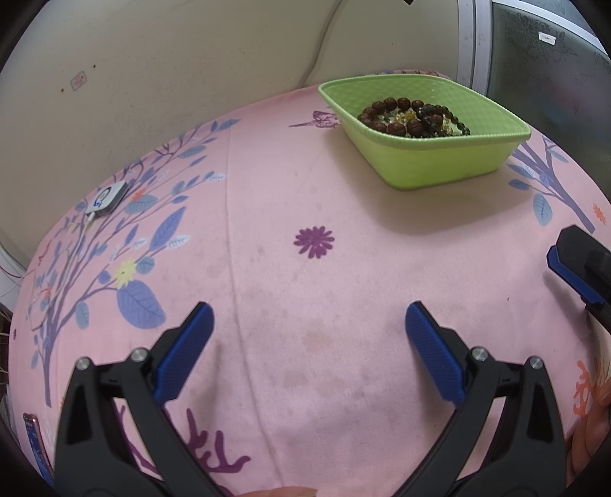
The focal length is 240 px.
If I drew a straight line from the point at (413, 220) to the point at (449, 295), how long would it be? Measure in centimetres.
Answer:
about 5.8 centimetres
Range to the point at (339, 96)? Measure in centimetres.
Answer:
about 22.7 centimetres
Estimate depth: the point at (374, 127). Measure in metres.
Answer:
about 0.200 metres
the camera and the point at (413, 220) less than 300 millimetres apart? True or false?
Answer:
true
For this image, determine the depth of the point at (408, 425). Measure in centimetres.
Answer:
about 7.8 centimetres
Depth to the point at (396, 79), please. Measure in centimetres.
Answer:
about 22.0 centimetres
